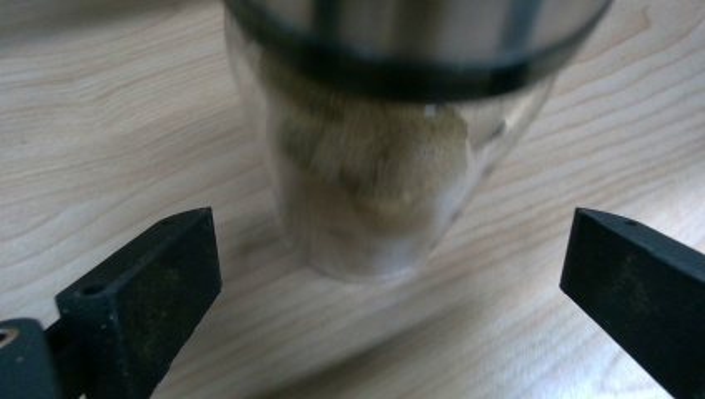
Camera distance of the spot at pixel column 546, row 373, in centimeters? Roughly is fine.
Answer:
14 centimeters
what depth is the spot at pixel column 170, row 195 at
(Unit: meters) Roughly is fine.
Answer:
0.15 meters
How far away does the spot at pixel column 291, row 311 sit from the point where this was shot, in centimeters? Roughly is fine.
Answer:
14 centimeters
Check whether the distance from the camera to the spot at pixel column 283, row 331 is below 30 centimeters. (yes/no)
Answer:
yes
